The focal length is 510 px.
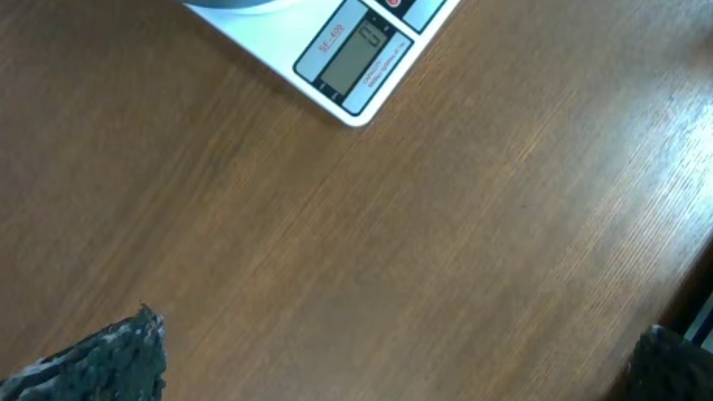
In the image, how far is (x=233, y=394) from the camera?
0.360m

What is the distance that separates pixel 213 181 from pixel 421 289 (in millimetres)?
164

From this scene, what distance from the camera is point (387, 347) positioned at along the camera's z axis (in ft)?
1.161

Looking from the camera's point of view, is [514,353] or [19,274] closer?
[514,353]

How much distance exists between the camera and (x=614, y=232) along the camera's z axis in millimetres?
346

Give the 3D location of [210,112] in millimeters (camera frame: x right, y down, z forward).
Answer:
(-103, -63, 367)

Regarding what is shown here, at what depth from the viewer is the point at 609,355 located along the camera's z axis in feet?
1.128

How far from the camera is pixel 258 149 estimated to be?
1.193 feet

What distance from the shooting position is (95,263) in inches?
14.51

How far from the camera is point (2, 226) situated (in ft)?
1.226

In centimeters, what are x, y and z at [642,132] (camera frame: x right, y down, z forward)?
(20.9, -4.9, 34.6)

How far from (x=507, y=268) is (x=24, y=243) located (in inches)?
13.23

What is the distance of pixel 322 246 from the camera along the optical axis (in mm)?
359

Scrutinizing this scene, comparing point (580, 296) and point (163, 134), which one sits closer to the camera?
point (580, 296)

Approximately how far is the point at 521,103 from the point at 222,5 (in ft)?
0.685

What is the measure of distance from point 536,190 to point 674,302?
5.01 inches

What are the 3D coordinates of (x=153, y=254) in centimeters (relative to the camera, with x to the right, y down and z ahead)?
(-13.9, 3.6, 36.6)

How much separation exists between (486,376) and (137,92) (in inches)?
12.49

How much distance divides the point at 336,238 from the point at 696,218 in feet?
0.854

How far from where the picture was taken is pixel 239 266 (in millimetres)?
362
